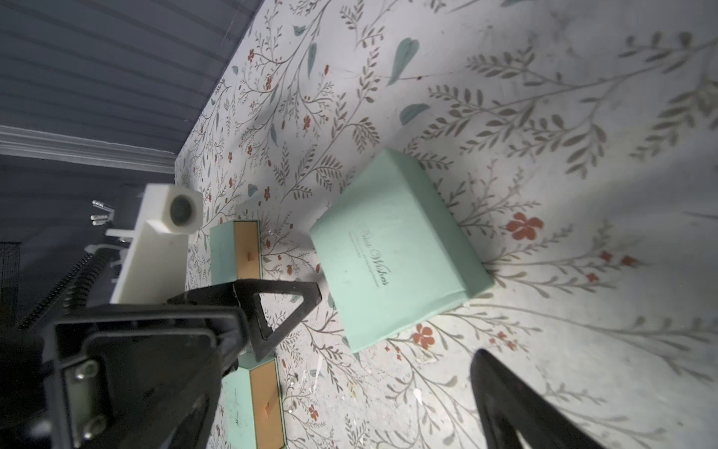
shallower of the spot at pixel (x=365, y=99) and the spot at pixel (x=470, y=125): The spot at pixel (x=470, y=125)
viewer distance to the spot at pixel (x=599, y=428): 11.3cm
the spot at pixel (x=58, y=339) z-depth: 9.7cm
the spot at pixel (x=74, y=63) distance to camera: 42.4cm
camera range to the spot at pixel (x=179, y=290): 18.2cm
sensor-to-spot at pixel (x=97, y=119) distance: 56.1cm
